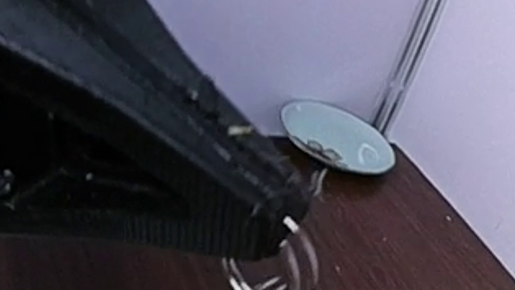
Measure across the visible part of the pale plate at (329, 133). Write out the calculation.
Physical size ≈ 19.7 cm
Edge pixels: (281, 110), (392, 166)
Size in pixels = √((392 - 281)² + (166 - 110)²) = 124 px
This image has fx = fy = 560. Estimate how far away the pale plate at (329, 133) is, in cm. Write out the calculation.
Depth = focal length · physical size / size in pixels = 560 · 19.7 / 124 = 89.0 cm
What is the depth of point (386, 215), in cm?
72.8
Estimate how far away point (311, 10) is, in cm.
83.0
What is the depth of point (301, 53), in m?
0.868
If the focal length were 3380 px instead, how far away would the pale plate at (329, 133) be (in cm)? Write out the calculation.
Depth = focal length · physical size / size in pixels = 3380 · 19.7 / 124 = 537.0 cm
